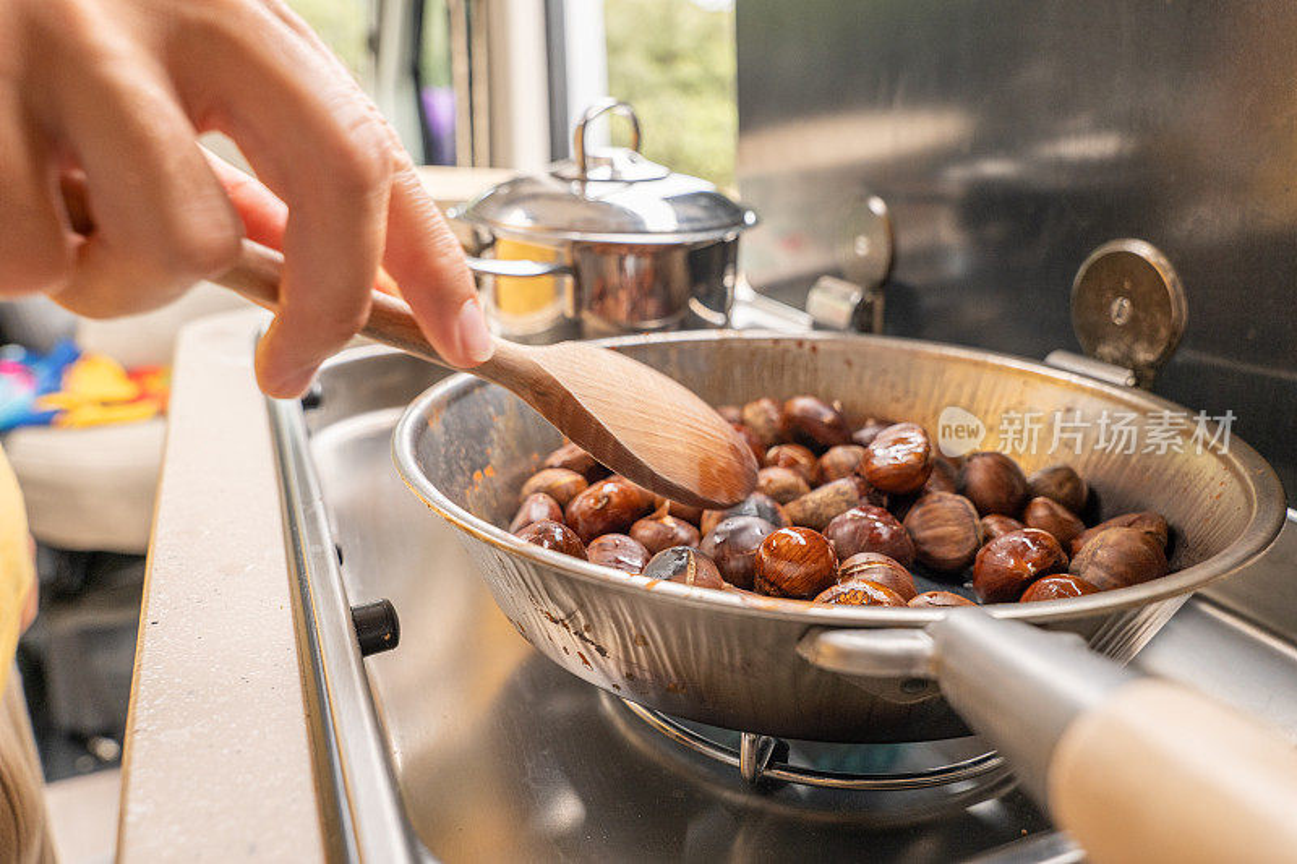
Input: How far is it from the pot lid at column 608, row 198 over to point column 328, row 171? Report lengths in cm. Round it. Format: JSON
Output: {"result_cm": 34}
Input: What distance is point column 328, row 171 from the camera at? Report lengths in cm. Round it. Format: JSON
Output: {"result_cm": 34}
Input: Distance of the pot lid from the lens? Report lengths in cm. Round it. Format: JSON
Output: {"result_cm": 67}
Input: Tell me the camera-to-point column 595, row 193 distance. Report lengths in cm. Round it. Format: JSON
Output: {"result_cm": 68}
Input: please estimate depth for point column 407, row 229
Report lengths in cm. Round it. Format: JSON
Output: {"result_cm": 38}
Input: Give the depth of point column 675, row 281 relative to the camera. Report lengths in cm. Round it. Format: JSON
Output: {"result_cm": 69}
